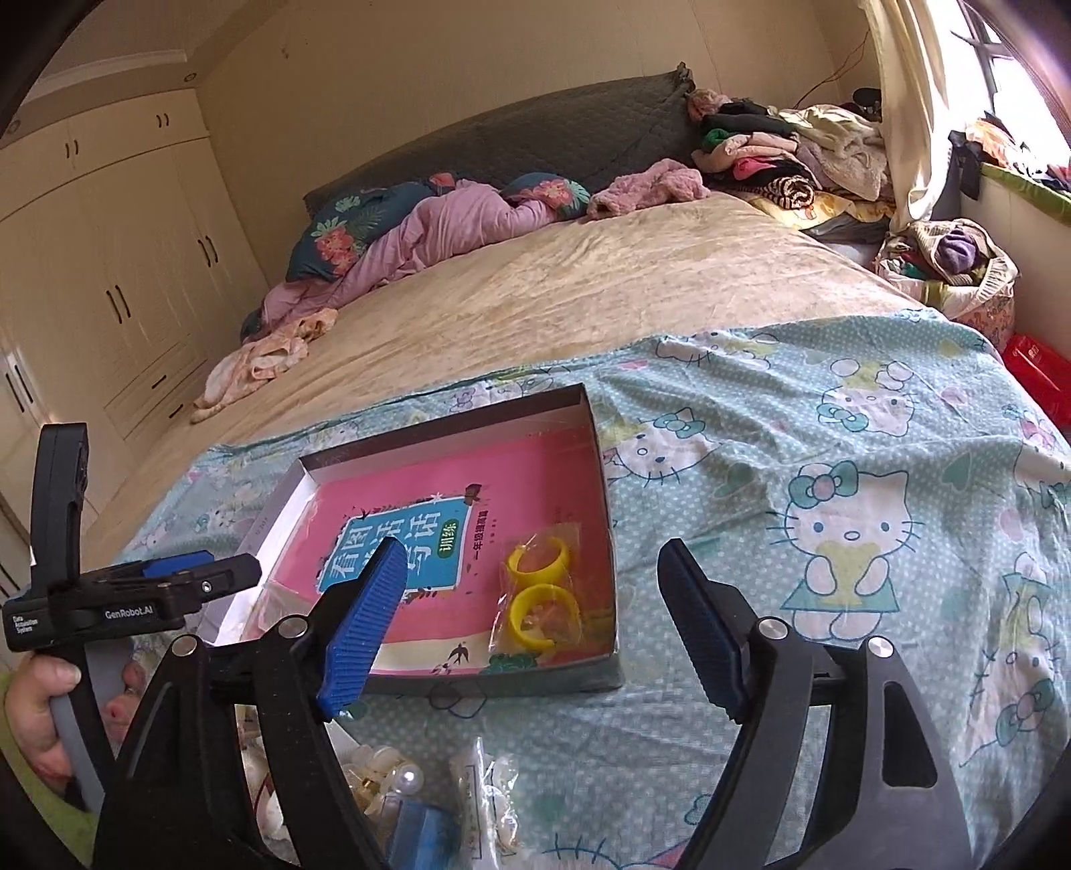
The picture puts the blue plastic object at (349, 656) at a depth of 7.4 centimetres.
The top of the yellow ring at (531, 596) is 1.8 centimetres above the bed.
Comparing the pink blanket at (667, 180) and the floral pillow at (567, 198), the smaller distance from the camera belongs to the pink blanket.
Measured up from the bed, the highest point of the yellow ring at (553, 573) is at 1.9 centimetres.
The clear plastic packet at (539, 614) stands 1.9 centimetres high.
